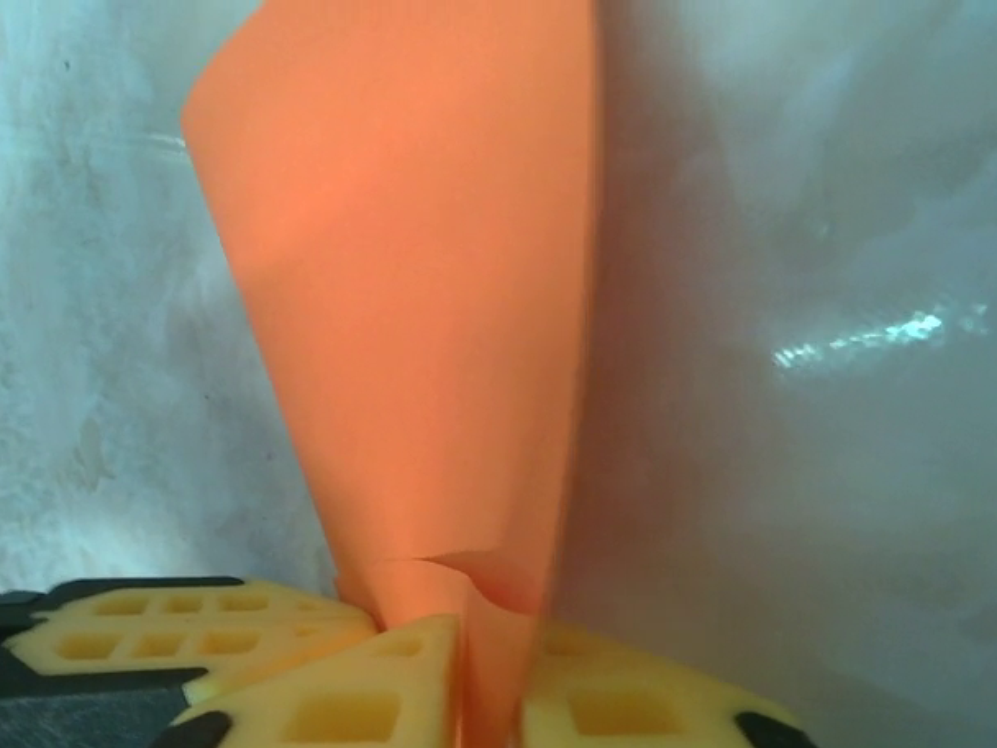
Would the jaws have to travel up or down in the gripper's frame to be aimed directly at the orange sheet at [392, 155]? up
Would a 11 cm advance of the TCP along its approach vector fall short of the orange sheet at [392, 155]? no
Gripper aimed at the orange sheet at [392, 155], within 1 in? no
